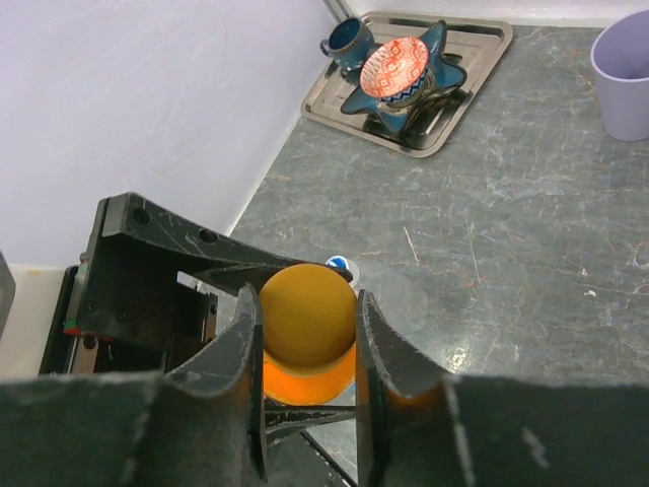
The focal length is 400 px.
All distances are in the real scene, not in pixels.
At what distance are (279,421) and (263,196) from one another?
662mm

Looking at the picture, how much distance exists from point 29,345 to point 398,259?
1.630ft

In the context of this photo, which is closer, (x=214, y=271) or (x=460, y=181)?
(x=214, y=271)

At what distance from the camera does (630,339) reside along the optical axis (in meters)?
0.411

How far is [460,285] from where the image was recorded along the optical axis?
527mm

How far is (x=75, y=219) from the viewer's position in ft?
2.217

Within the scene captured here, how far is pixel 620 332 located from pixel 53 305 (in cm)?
50.3

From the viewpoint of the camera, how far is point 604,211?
0.465 m

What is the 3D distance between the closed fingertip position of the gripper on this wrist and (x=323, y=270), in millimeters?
11

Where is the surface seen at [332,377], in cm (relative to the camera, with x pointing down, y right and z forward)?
(5.7, 0.4, 16.8)

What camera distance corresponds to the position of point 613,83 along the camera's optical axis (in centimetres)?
39.4

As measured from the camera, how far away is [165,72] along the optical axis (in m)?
0.686

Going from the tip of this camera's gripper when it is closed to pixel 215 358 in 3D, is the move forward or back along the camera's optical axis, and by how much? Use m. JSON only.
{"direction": "back", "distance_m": 0.063}

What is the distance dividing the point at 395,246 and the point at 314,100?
397 millimetres

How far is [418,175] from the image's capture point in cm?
62.3

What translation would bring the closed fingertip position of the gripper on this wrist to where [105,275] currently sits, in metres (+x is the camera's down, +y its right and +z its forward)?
(-0.007, -0.090, 0.018)

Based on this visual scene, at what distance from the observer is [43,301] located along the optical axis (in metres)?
0.155

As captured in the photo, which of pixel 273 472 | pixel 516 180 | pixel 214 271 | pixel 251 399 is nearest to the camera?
pixel 251 399

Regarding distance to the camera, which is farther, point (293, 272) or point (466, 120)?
point (466, 120)

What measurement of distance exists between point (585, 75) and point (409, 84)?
0.783 ft

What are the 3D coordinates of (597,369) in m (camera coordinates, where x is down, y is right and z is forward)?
(0.133, 0.292, 0.417)

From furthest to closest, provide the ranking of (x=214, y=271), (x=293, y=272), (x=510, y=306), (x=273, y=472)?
(x=273, y=472), (x=510, y=306), (x=214, y=271), (x=293, y=272)

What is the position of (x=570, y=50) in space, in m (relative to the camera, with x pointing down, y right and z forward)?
(-0.276, 0.353, 0.559)

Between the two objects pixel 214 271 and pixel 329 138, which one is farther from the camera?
pixel 329 138

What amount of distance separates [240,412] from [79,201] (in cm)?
71.5

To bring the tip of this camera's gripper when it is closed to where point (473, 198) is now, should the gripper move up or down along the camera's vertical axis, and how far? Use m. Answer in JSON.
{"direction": "up", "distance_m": 0.086}

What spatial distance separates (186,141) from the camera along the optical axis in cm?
75.7
